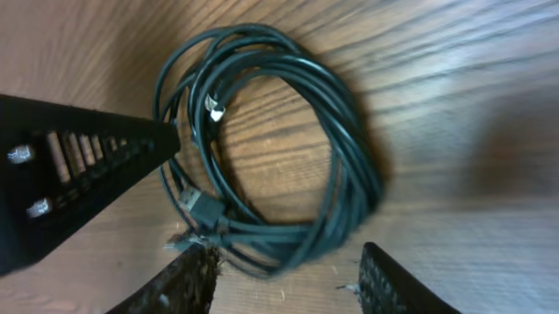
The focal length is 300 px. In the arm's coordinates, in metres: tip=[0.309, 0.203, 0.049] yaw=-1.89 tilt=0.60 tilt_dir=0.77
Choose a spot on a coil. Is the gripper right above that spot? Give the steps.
Coil: pixel (355, 162)
Where the gripper would land: (345, 210)
Offset right in the image ≈ 0.003 m
Offset up in the image ≈ 0.022 m
Image right, in the arm's axes = (cos(yaw), sin(yaw)) = (cos(-1.89), sin(-1.89)) = (-0.314, -0.949)
Image up, in the arm's axes = (-sin(yaw), cos(yaw)) = (0.949, -0.314)
Move = offset right × image right + offset up × image up = 0.003 × (-0.314, -0.949) + 0.022 × (0.949, -0.314) = (0.020, -0.010) m
New position = tip + move = (0.309, 0.203) + (0.020, -0.010) = (0.329, 0.193) m
Length of the move = √(0.020² + (-0.010)²) = 0.022 m
Lined up (within 0.02 m)? 0.022 ≥ 0.02, so no
